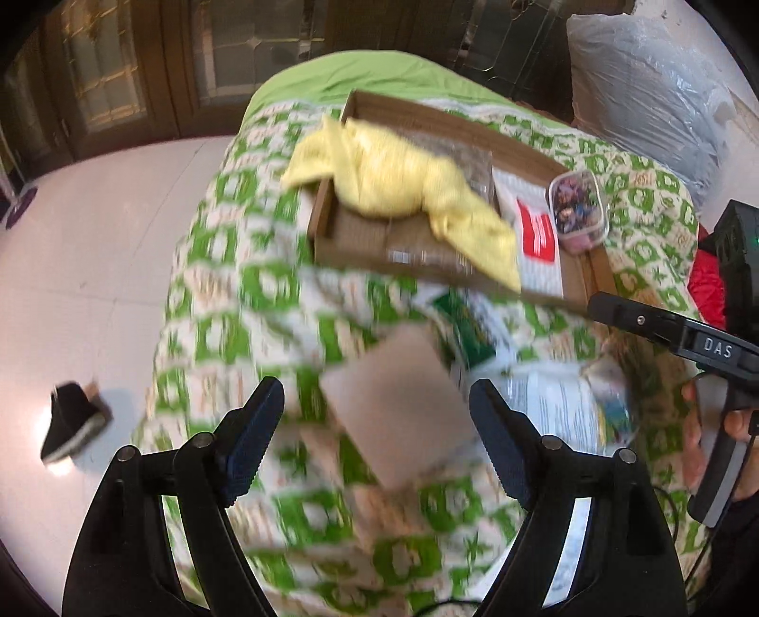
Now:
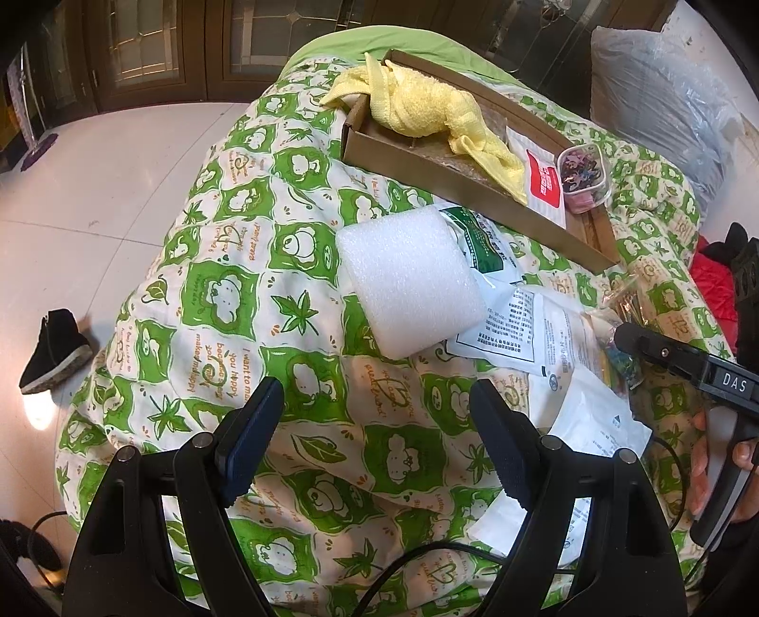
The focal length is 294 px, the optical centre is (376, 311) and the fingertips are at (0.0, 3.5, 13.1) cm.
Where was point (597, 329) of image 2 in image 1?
[595, 387]
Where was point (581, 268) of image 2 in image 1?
[579, 320]
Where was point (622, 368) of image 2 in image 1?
[619, 424]
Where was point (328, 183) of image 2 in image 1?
[302, 308]
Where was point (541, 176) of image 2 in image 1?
[534, 230]
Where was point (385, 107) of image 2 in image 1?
[353, 188]
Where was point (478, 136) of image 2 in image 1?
[463, 213]
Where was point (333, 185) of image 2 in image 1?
[307, 309]
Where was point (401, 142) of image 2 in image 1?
[375, 224]
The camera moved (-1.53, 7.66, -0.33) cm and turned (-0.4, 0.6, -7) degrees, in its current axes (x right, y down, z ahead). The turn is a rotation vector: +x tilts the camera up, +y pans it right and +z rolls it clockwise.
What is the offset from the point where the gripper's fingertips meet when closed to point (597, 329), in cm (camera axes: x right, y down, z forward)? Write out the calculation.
Same point in image 1: (595, 387)
Lens distortion: too large to triangulate
Estimated depth ~ 21.5 cm
Right of the camera ~ 20.5 cm
Down from the camera ~ 1.7 cm
Offset = (right, down, depth) - fingertips = (20.5, 1.7, 21.5) - (0.0, 3.5, 13.1) = (20.5, -1.8, 8.4) cm
Would the fingertips close on that exact spot? no
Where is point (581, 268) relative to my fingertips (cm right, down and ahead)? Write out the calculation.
Same point in image 1: (579, 320)
Lens distortion: too large to triangulate
Estimated depth ~ 24.9 cm
Right of the camera ~ 21.4 cm
Down from the camera ~ -4.4 cm
Offset = (right, down, depth) - fingertips = (21.4, -4.4, 24.9) - (0.0, 3.5, 13.1) = (21.4, -7.9, 11.8) cm
Would the fingertips close on that exact spot? no
